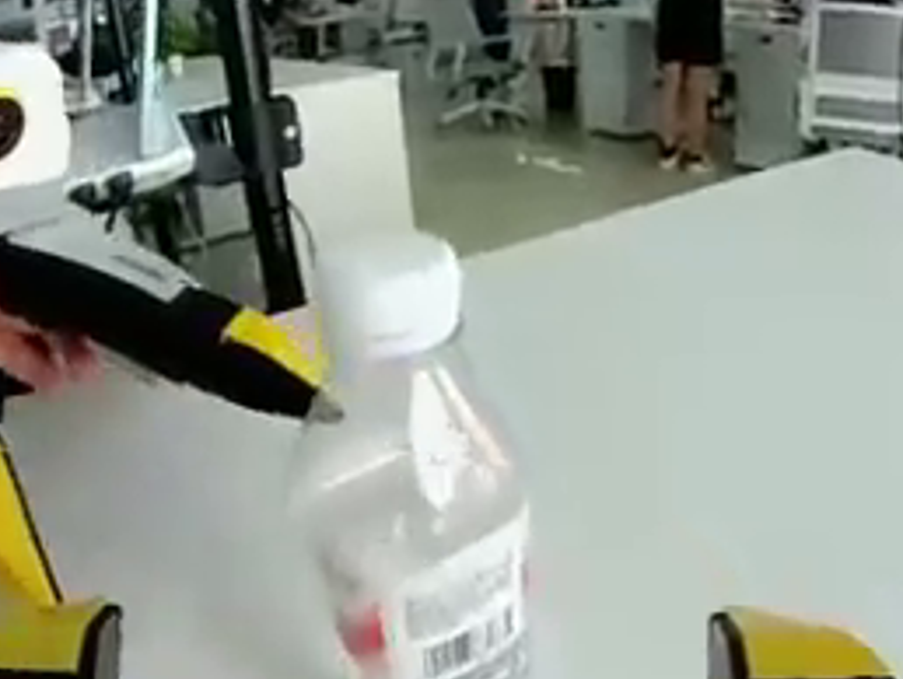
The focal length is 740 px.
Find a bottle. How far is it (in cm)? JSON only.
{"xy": [407, 484], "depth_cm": 16.2}
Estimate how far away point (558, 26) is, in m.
4.594
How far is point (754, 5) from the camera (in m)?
3.327
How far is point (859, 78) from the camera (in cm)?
235.3
